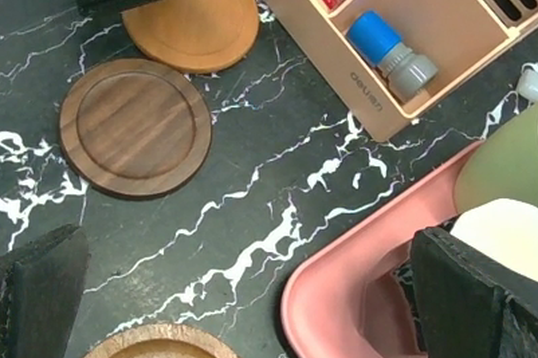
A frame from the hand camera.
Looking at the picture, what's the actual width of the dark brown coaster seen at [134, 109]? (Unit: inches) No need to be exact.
roughly 3 inches

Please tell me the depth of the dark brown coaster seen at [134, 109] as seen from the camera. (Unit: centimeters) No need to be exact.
roughly 35 centimeters

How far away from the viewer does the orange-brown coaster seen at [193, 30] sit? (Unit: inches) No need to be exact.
roughly 15 inches

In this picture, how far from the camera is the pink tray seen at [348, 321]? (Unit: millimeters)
roughly 345 millimeters

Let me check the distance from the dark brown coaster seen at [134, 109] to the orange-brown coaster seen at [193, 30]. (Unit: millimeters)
roughly 69 millimeters

